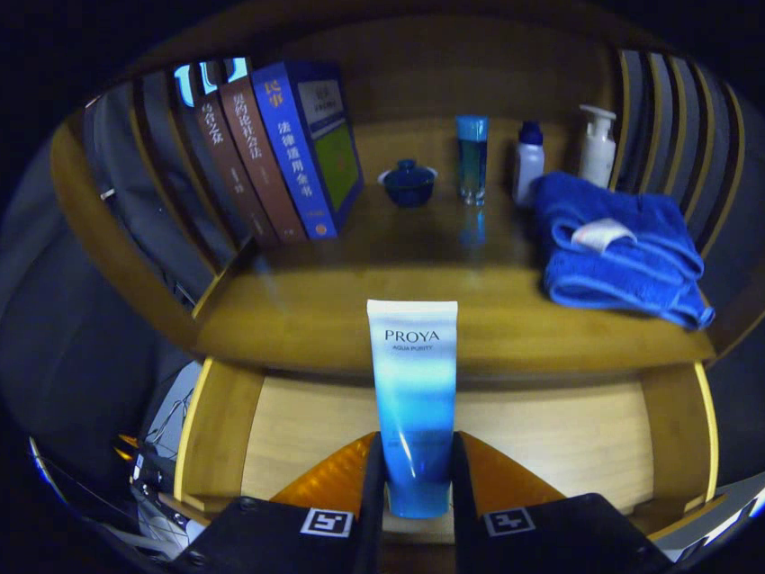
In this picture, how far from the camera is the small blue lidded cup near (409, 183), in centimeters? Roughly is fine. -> Looks like 31 centimeters.
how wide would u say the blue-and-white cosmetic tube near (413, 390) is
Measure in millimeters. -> It's about 36 millimeters across.
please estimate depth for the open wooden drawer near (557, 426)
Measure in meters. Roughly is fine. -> About 0.27 meters.
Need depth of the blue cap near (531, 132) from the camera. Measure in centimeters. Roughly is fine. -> It's roughly 24 centimeters from the lens.
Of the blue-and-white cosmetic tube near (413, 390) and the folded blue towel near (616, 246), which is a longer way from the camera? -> Looks like the folded blue towel.
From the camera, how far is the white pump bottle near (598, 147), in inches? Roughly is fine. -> Somewhere near 10 inches.
